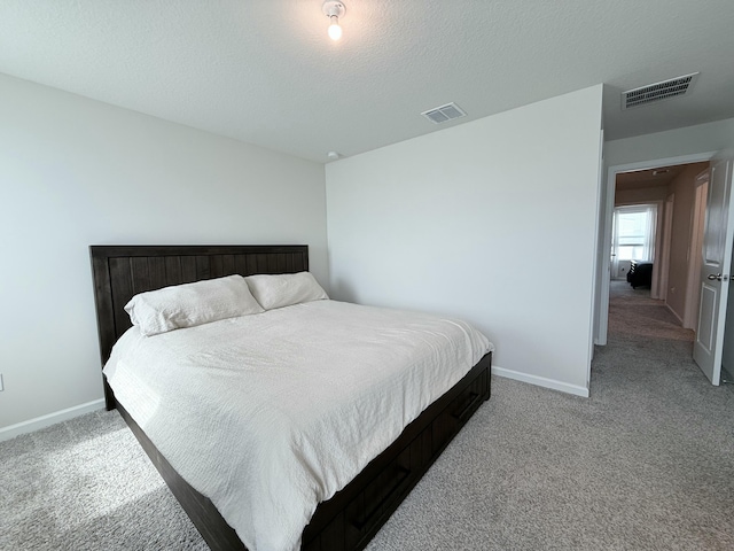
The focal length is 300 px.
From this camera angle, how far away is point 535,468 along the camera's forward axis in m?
1.63

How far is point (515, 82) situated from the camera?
2078mm

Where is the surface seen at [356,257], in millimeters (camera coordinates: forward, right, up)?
(3809, -140, 229)

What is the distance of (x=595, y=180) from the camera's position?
2.20 metres

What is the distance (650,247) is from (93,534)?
1182cm

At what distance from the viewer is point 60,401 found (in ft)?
7.07

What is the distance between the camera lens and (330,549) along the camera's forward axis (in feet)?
3.53

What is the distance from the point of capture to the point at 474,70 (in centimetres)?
193

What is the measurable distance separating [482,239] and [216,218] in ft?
8.40

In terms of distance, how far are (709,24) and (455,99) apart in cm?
133

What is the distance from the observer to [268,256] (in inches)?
129

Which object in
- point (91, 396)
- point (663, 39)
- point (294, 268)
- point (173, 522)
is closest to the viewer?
point (173, 522)

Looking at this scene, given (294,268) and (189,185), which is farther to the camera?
(294,268)

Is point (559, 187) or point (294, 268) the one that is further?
point (294, 268)

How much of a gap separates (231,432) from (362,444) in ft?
1.65

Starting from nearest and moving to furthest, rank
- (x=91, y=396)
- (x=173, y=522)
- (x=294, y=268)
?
(x=173, y=522)
(x=91, y=396)
(x=294, y=268)

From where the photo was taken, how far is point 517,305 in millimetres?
2648

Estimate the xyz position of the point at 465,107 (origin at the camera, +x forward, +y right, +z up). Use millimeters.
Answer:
(2438, 807, 1383)

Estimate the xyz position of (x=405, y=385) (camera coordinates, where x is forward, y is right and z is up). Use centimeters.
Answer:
(146, 19, -54)

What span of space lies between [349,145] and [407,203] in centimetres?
92

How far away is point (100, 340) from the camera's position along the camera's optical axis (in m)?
2.23

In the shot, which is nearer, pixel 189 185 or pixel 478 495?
pixel 478 495

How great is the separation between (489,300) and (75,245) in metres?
3.37
